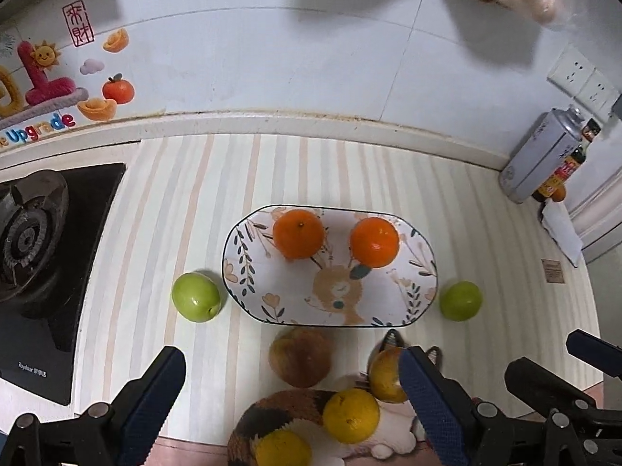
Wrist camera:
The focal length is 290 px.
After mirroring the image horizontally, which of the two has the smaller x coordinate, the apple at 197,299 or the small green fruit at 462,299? the small green fruit
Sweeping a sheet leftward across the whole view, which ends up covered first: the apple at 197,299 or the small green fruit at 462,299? the small green fruit
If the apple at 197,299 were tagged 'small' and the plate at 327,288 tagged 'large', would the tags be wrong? no
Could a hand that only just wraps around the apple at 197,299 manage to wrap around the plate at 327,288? no
